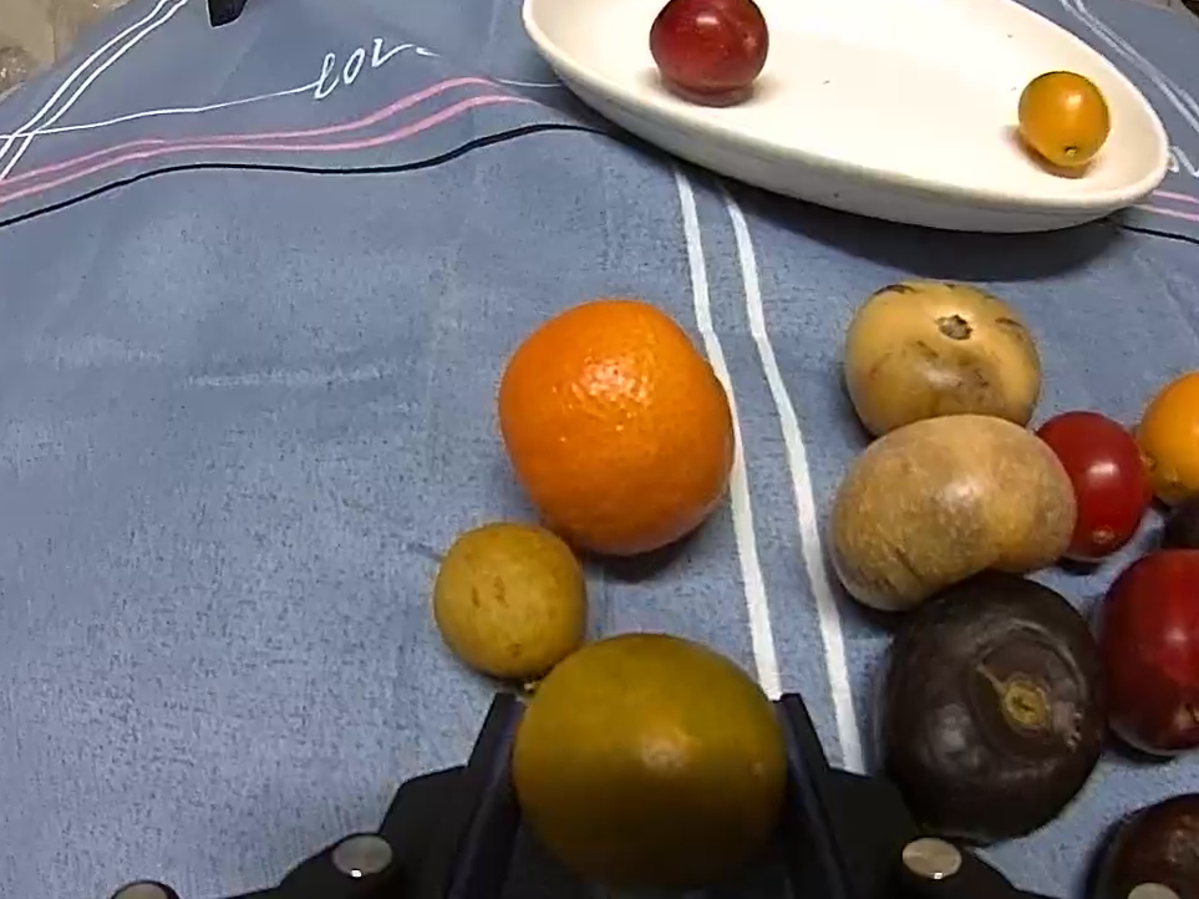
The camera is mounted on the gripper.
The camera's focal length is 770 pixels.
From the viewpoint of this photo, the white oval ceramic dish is 10.0 inches away.
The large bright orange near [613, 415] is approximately 1.5 inches in width.
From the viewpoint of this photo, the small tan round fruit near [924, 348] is 5.8 inches away.
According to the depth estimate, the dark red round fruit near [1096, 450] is 5.4 inches from the camera.
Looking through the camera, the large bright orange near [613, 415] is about 4.7 inches away.
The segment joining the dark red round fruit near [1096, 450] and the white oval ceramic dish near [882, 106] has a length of 7.3 inches.
